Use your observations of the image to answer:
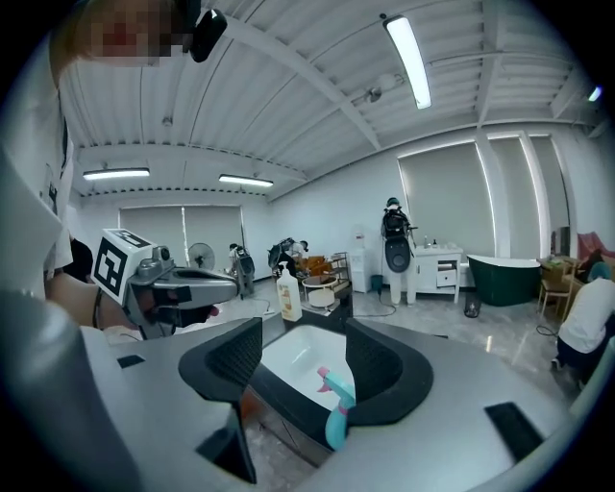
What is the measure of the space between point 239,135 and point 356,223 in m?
2.711

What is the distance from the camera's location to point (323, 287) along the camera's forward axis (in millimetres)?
2704

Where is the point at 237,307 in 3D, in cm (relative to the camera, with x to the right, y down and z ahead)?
(-138.1, 123.8, 262.5)

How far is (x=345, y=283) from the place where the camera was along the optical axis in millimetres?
3006

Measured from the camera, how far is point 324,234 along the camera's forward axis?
11.827 ft

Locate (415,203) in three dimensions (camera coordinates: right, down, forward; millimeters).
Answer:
(1984, -785, 2237)

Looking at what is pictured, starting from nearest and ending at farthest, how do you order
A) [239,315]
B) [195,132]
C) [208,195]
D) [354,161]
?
[195,132]
[239,315]
[354,161]
[208,195]

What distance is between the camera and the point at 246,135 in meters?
1.831

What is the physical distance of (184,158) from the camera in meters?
1.636

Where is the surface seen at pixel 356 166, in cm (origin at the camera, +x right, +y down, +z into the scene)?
(106.6, -172.6, 283.8)

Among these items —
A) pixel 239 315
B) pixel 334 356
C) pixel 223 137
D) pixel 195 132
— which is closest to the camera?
pixel 334 356

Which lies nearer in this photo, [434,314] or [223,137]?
[434,314]

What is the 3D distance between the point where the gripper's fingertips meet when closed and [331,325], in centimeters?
62.8

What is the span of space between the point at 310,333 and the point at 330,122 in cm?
257.5

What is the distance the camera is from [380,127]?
1.871m

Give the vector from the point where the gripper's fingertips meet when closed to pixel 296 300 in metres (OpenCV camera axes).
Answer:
(-0.045, 0.218, 0.593)

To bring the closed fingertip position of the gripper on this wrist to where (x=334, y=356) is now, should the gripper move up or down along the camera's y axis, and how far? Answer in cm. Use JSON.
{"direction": "down", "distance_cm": 38.8}

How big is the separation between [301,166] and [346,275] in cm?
273.8

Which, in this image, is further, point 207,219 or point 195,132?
point 207,219

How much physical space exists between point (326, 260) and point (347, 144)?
2484 millimetres

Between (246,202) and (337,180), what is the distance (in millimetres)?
2840

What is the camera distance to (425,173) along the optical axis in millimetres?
2029

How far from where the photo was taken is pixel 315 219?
371.8 centimetres

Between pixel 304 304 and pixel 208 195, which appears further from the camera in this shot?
pixel 208 195

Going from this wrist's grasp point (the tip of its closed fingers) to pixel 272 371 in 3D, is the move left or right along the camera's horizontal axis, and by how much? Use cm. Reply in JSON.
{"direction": "left", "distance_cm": 11.4}

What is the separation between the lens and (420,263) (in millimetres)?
1847

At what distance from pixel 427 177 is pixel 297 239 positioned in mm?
3441
